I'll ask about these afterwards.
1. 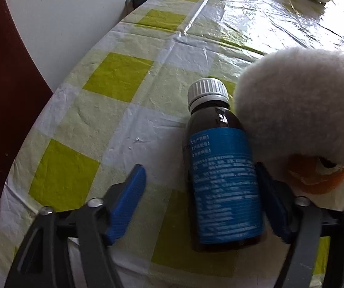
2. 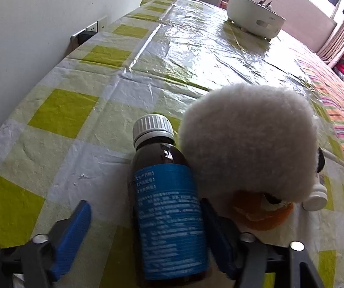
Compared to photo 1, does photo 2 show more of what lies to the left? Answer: no
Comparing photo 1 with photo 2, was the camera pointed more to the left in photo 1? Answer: yes
